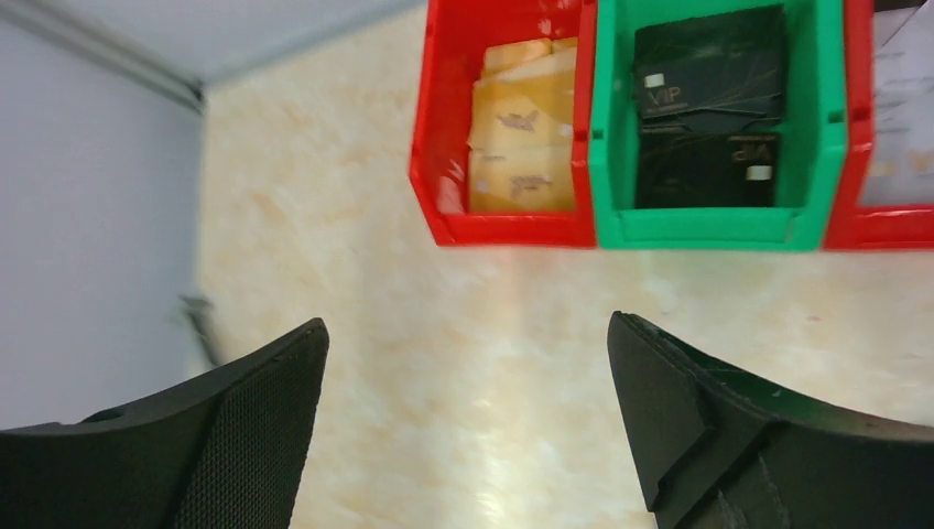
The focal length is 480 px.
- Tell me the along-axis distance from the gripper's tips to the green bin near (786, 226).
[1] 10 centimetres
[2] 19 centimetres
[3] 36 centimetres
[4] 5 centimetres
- 1
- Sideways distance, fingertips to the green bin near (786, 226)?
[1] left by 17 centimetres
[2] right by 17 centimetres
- 2
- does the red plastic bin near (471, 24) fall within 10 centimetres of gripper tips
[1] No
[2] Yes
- 1
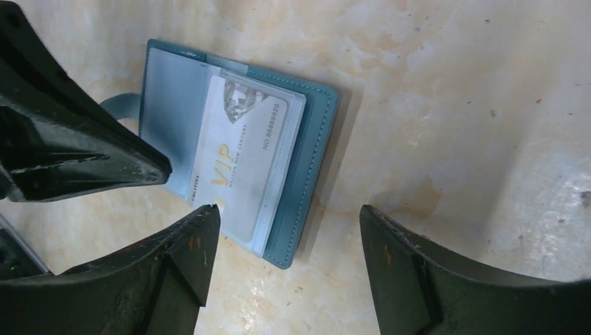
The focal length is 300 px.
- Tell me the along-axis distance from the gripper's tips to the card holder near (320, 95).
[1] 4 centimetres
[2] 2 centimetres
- 1
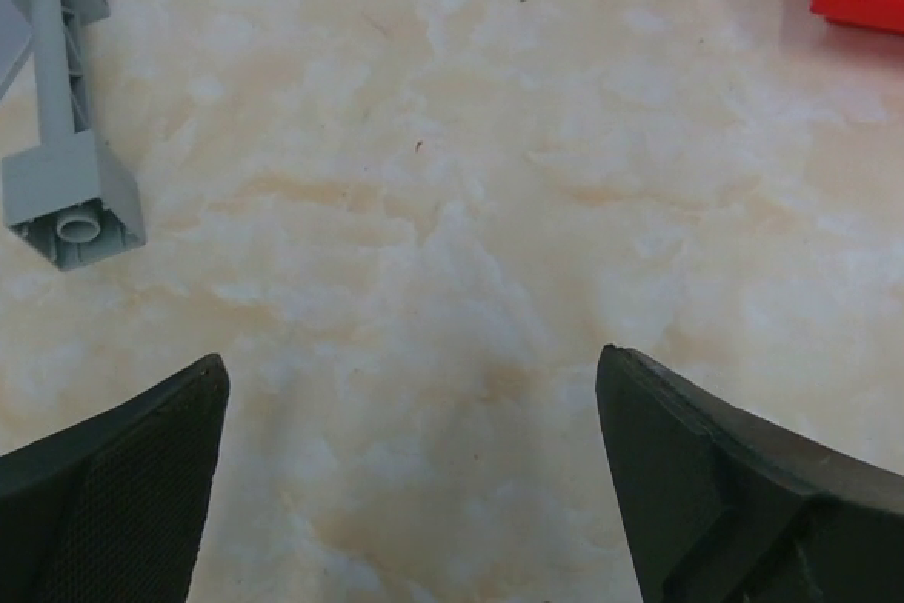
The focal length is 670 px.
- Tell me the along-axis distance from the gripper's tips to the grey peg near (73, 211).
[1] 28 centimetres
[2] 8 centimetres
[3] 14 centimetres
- 2
